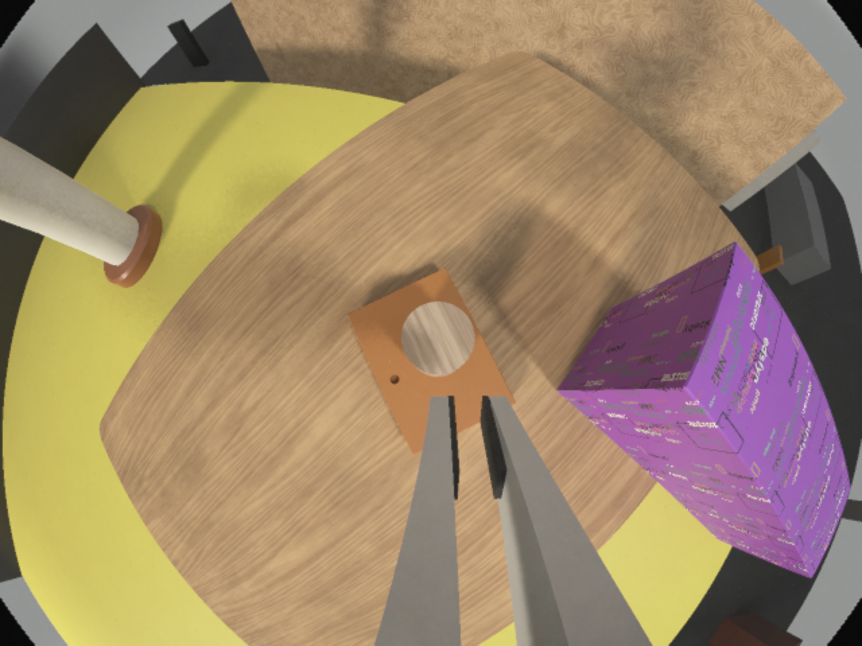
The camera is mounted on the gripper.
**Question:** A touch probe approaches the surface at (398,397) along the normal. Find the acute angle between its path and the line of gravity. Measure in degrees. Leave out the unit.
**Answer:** 0

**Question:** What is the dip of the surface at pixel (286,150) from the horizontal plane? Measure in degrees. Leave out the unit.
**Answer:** 0

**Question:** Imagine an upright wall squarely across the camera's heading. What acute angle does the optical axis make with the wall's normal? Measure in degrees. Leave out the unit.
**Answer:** 79

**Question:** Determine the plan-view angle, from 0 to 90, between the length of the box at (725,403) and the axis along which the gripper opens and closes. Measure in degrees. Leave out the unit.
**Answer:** 40

